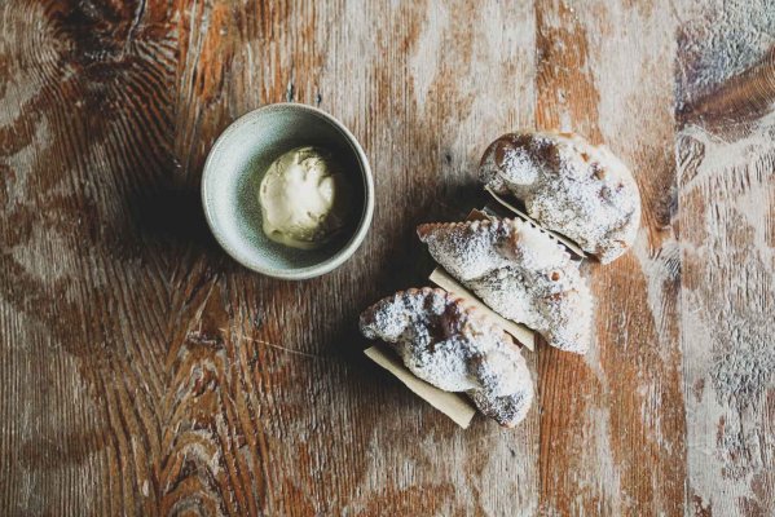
Report the longest visible dimension of the fried pastry at (454, 349).
approx. 113 millimeters

Determine whether the glazed green bowl at (247, 175) is narrower than 200 millimeters. Write 1 for yes and 0 for no.
1

What's the minimum gripper opening that fits around the pistachio gelato scoop at (304, 199)?
approx. 59 millimeters

would the fried pastry at (454, 349) be more than 30 millimeters across
Write 1 for yes and 0 for no.
1

Roughly how far is the bowl rim at (364, 213) from the glazed green bowl at (247, 175) in the actual scene?
approx. 89 millimeters

Can the hand, opened 200 millimeters, get around the bowl rim at (364, 213)? Write 1 for yes and 0 for no.
1

